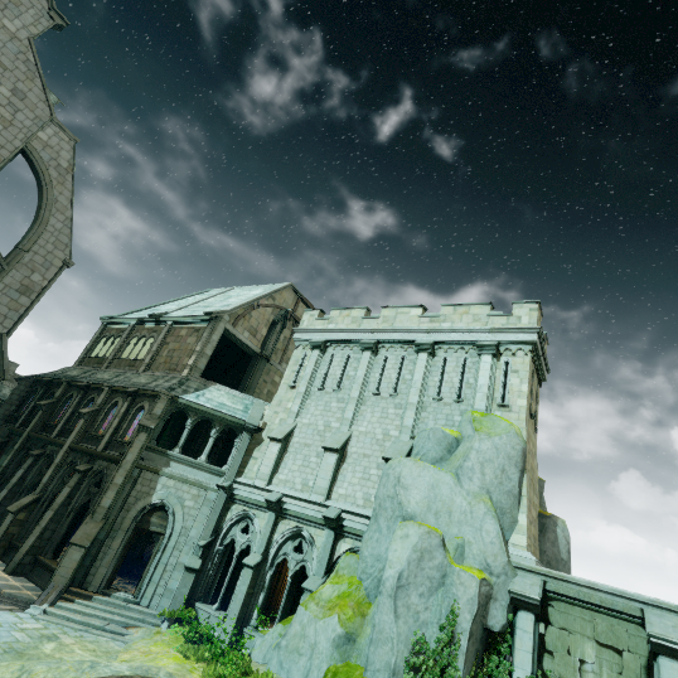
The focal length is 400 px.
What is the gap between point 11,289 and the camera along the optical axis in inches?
821

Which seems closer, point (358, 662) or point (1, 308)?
point (358, 662)

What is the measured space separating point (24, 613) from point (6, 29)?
26238 mm

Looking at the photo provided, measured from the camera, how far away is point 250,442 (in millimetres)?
22300

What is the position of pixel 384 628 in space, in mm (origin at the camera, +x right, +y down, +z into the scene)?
(1396, 8336, 12163)

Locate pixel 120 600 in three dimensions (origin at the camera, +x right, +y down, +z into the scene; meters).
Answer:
(-9.21, 11.06, 18.53)

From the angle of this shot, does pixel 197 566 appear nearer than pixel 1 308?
Yes

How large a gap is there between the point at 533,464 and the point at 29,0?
110 feet

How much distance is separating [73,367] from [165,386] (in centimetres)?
1245

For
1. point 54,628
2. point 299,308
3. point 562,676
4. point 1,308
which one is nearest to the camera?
point 562,676

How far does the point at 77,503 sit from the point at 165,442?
5.23 meters

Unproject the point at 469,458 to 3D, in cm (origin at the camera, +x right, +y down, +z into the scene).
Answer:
(492, 439, 1503)

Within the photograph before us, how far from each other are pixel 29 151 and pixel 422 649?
2748 centimetres

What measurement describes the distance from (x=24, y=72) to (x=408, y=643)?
3004cm

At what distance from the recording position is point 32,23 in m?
21.0

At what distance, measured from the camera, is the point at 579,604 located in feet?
39.8

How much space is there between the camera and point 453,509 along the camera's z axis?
14.1 metres

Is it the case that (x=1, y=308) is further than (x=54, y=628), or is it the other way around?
(x=1, y=308)

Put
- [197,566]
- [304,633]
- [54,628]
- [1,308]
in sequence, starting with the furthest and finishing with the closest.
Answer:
1. [1,308]
2. [197,566]
3. [54,628]
4. [304,633]

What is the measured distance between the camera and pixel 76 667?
1177 cm

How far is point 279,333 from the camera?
1157 inches

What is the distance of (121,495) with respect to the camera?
19858 mm

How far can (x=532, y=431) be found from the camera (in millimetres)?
17664
